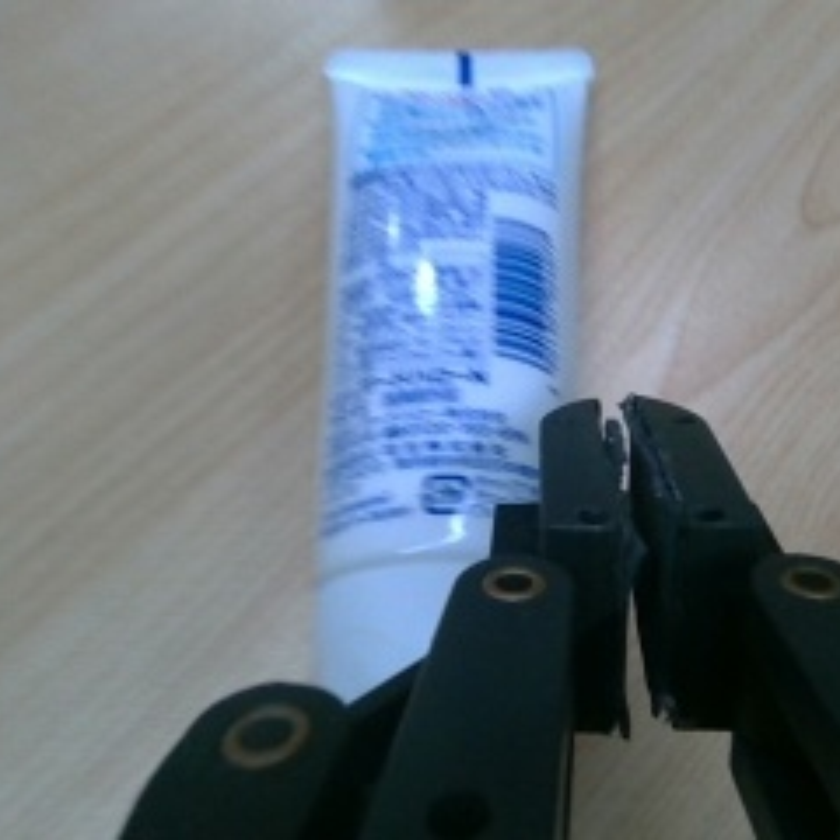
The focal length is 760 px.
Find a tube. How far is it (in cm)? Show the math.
Location: (442, 299)
Edge pixels: (327, 371), (572, 376)
Span in the image = sqrt((572 - 327)^2 + (376 - 371)^2) = 245 px
True span ≈ 4.0 cm
Distance from the camera = focal length * true span / span in the image = 760 * 4.0 / 245 = 12.4 cm
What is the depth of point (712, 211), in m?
0.17
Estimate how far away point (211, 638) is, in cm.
13.2
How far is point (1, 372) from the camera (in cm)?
15.2
